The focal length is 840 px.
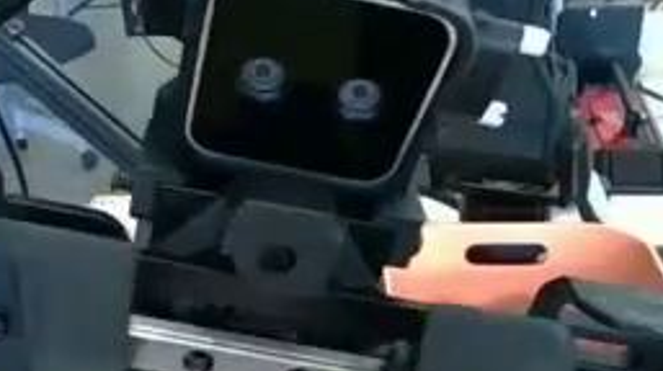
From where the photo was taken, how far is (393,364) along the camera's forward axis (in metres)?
0.162

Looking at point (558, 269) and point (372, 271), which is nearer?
point (372, 271)

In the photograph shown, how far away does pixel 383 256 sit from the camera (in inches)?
6.62

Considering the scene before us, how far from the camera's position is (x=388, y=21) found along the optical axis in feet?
0.477

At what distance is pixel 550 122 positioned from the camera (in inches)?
19.66

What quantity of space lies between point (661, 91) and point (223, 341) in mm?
3229

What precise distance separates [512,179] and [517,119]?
0.041 m

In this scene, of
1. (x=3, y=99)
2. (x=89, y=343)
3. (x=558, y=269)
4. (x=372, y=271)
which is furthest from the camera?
(x=3, y=99)

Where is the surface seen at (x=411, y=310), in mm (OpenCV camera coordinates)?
(15, 25, 164)

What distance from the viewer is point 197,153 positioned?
0.517 ft

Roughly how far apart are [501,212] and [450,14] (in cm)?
41.5

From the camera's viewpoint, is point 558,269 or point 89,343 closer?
point 89,343

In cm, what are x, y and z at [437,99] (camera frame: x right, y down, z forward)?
(1.8, -1.5, 15.5)

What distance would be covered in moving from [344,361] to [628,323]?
0.171ft

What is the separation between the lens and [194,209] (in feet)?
0.527

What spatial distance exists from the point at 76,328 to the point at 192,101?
4.6cm

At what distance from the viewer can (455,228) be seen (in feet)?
1.773

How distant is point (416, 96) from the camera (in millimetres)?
155

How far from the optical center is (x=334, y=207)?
16.6cm

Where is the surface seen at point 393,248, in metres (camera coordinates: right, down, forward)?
(0.012, 0.013, 0.168)

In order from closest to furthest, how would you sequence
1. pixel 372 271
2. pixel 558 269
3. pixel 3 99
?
pixel 372 271 → pixel 558 269 → pixel 3 99

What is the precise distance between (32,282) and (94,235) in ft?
0.059

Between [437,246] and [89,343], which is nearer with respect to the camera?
[89,343]
